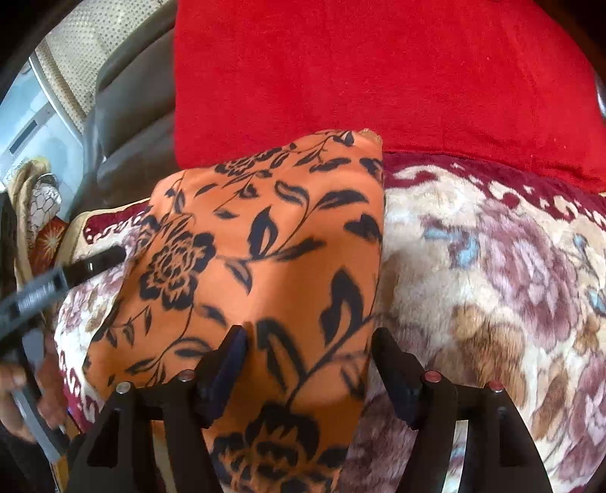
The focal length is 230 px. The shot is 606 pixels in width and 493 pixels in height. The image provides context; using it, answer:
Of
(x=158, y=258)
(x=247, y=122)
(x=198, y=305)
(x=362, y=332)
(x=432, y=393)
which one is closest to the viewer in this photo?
(x=432, y=393)

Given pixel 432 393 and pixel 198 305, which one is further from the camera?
pixel 198 305

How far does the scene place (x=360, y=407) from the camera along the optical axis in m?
0.084

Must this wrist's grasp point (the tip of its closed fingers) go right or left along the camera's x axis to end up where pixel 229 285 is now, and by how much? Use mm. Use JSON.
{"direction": "left", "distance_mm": 48}

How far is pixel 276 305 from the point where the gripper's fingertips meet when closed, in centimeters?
2.9

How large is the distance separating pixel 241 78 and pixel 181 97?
0.386 ft

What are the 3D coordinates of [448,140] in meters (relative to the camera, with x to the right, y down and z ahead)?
(0.181, -0.160, 0.225)

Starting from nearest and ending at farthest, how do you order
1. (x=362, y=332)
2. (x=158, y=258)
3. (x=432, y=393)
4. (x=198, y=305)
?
1. (x=432, y=393)
2. (x=362, y=332)
3. (x=198, y=305)
4. (x=158, y=258)

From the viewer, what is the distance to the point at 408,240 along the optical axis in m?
0.168

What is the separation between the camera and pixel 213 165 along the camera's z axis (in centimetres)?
22.1

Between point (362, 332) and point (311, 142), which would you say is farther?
point (311, 142)

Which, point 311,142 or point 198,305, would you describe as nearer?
point 198,305

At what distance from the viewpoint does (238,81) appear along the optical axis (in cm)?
24.9

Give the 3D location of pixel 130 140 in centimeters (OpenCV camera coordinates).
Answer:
(-41.6, -30.0, 37.4)

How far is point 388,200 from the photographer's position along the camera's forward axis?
0.196 m

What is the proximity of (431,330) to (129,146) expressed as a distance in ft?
2.096

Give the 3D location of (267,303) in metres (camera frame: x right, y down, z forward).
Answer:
(-0.019, 0.018, 0.116)

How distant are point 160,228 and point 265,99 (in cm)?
21.8

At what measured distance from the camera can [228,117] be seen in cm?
27.9

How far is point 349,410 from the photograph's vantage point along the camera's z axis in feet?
0.271

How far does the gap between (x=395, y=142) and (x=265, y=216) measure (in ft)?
0.706

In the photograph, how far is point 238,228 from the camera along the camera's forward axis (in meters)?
0.157

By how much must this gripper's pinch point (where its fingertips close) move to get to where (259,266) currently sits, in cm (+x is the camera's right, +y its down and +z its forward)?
(-2.8, -3.7, 0.5)

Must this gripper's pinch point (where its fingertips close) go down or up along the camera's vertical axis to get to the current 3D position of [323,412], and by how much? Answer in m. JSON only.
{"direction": "down", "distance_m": 0.023}

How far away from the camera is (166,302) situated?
6.08 inches

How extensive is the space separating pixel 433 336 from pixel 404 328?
20mm
